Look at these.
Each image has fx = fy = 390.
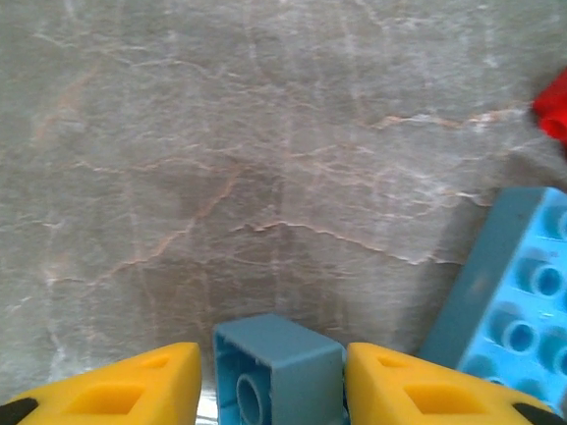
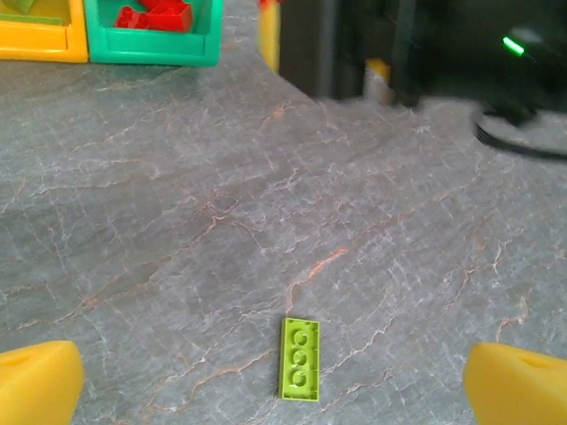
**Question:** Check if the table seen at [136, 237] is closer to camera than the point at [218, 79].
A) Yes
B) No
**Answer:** A

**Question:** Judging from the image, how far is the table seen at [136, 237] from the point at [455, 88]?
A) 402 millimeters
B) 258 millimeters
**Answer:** B

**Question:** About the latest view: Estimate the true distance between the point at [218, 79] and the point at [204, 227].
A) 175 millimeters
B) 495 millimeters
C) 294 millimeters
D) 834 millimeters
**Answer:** A

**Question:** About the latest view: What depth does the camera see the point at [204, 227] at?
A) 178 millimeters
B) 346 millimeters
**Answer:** B

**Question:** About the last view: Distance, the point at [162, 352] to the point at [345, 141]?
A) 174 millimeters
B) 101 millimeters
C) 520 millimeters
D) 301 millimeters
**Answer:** D

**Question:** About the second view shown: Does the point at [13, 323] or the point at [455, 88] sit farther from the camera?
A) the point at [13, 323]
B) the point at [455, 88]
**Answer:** A

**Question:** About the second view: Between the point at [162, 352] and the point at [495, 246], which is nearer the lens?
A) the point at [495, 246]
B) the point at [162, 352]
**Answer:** B

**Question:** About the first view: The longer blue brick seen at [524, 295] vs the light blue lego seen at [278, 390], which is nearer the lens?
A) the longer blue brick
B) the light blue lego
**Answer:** B

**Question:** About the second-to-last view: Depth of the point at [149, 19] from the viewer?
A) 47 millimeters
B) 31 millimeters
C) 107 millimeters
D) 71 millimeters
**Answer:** C

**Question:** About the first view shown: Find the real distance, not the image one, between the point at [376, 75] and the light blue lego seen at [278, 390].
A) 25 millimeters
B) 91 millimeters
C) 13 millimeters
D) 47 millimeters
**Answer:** B

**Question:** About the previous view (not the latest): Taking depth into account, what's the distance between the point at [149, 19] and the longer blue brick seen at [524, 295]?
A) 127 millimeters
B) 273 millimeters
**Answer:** A

